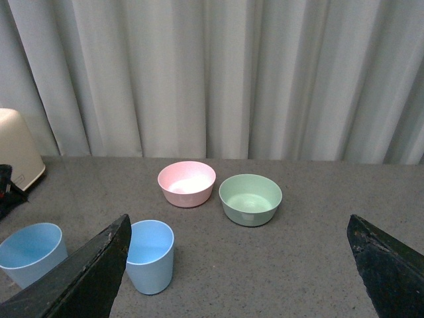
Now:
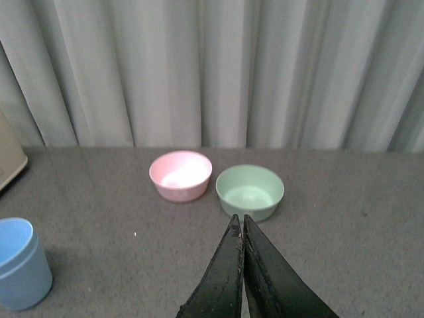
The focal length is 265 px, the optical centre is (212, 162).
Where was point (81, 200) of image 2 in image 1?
[94, 204]
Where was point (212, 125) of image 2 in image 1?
[216, 137]
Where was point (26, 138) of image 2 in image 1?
[44, 148]
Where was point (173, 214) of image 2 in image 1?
[179, 218]
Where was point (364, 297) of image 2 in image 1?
[355, 293]
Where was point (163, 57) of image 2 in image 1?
[172, 75]
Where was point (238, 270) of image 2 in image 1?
on the gripper
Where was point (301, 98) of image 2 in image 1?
[299, 112]
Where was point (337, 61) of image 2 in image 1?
[332, 79]
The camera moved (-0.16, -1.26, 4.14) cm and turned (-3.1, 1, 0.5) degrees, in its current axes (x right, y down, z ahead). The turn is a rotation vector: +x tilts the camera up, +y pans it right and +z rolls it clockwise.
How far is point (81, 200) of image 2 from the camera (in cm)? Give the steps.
Match in image 1: (94, 204)
Lens distortion: small
With the camera's turn undone = (94, 204) rotated by (3.1, -1, -0.5) degrees = (90, 191)
Shift in x = 90 - 81 = 9 px, too small to triangulate
Depth: about 51.6 cm
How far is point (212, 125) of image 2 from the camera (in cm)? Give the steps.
Match in image 1: (216, 137)
Lens distortion: small
With the camera's turn undone = (216, 137) rotated by (3.1, -1, -0.5) degrees = (211, 122)
Shift in y = 122 - 125 = -3 px, too small to triangulate
Depth: about 62.6 cm
